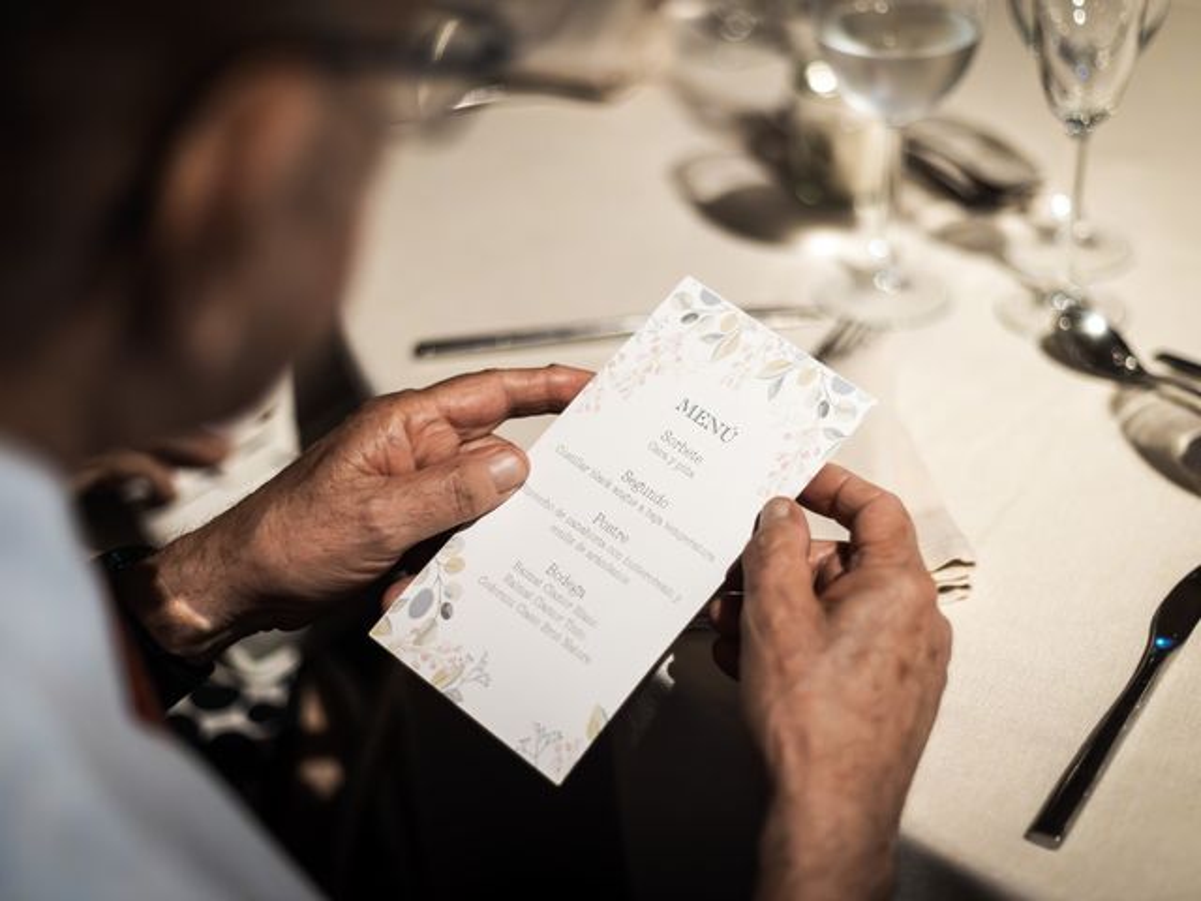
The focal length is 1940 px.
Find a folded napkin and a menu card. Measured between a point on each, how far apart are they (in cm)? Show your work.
Folded napkin: at (901, 473), depth ≈ 85.0 cm
Menu card: at (620, 526), depth ≈ 79.0 cm
Offset across the image ≈ 12.6 cm
Depth offset = 85.0 - 79.0 = 6.0 cm
Distance = sqrt(offset across the image^2 + depth offset^2) = sqrt(12.6^2 + 6.0^2) = 14.0 cm
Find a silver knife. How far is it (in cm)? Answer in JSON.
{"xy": [586, 333], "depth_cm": 96.9}
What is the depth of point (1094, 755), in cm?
74.2
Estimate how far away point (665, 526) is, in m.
0.785
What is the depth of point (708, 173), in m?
1.113
